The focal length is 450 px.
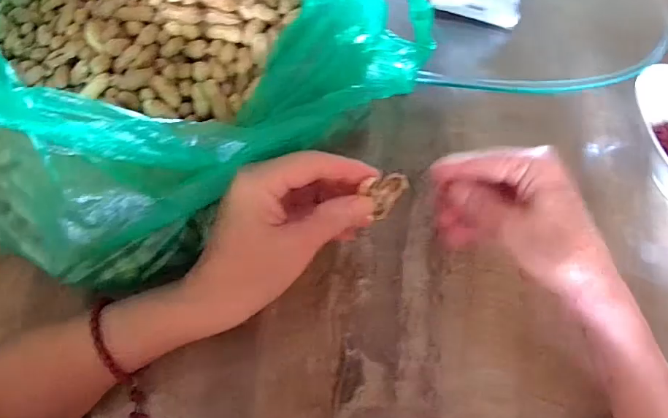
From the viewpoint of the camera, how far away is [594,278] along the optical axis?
21.3 cm

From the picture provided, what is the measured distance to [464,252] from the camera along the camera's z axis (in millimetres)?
323

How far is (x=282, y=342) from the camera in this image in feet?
0.940

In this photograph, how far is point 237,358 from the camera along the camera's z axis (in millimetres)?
280

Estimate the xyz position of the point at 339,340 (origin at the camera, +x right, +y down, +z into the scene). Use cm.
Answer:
(0.2, 8.6, 28.8)

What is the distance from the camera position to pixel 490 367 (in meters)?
0.280

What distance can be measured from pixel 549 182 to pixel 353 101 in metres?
0.129

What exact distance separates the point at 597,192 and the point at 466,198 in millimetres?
176

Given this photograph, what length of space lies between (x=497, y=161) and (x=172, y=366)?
0.812 feet

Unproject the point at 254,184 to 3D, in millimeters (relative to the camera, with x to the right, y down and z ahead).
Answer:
(-42, -12, 233)

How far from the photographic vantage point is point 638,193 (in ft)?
1.163

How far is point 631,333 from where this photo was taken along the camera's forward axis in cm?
21.0

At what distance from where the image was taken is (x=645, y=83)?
1.322ft

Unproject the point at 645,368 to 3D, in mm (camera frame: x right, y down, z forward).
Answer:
(182, 97, 209)

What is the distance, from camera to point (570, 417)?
10.22 inches
